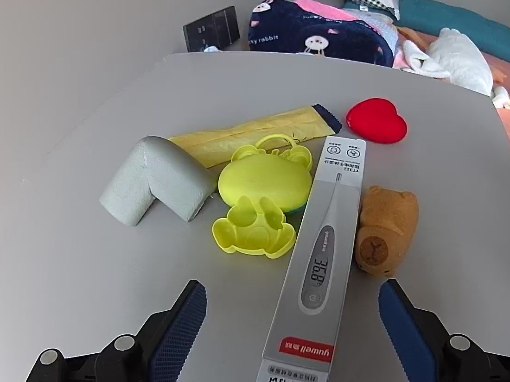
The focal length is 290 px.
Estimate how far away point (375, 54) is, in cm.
45.7
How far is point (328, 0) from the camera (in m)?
1.149
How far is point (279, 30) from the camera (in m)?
0.486
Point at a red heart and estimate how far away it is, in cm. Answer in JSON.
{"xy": [373, 119], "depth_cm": 20.6}
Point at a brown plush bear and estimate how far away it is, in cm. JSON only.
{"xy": [389, 217], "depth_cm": 13.2}
